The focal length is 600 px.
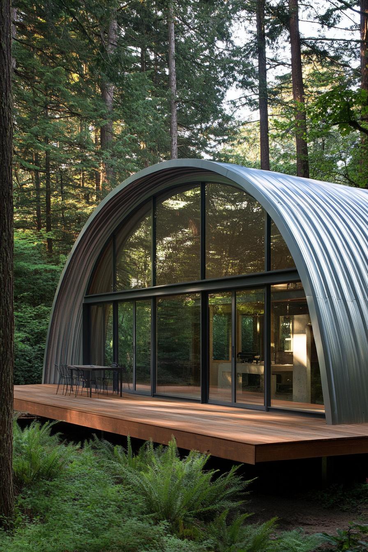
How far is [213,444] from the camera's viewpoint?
6.79m

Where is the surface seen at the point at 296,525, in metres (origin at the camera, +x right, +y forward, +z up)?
(1.13, 6.02, -2.51)

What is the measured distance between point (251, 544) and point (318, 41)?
20.5 metres

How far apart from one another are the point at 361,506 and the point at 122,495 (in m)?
2.97

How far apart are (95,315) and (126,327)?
5.46 feet

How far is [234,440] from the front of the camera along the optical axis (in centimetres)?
650

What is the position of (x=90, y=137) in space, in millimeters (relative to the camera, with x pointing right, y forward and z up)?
(-3235, 20625, 4764)

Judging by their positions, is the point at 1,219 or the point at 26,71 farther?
the point at 26,71

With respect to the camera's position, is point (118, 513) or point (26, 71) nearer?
point (118, 513)

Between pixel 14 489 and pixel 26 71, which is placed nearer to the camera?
pixel 14 489

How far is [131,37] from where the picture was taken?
23.7 m

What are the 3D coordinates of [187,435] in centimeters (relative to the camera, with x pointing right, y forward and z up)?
(4, 727, -194)

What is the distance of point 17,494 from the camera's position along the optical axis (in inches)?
211

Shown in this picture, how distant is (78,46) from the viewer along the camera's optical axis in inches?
714

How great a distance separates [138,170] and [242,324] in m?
14.4

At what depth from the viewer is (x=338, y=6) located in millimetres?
20469

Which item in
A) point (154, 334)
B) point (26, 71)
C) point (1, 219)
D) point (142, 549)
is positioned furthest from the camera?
point (26, 71)

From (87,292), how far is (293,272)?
731cm

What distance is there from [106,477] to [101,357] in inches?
365

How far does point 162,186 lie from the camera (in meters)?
13.1

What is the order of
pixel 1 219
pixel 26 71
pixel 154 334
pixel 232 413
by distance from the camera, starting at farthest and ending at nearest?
pixel 26 71, pixel 154 334, pixel 232 413, pixel 1 219

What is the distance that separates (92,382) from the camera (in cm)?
1366

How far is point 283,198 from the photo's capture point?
933 centimetres
